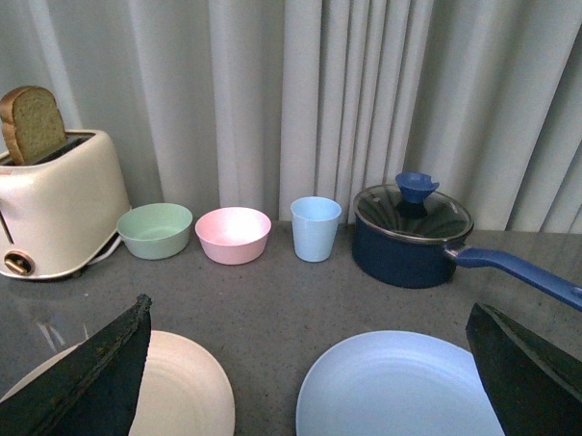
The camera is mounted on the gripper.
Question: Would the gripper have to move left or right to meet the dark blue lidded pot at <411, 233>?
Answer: The answer is right.

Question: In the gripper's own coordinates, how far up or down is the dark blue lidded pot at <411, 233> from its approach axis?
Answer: The gripper should go 7.4 inches down.

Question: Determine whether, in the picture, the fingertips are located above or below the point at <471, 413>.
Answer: The fingertips appear above the point at <471, 413> in the picture.

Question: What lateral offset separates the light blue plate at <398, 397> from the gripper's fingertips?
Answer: It's 4.6 inches right.

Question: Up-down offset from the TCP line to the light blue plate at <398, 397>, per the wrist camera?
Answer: Shift 10.6 inches down to line up.

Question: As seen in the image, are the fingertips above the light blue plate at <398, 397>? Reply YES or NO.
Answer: YES.

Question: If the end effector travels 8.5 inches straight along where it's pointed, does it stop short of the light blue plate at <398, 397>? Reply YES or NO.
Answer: NO

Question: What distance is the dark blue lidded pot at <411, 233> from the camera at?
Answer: Depth: 19.7 inches.

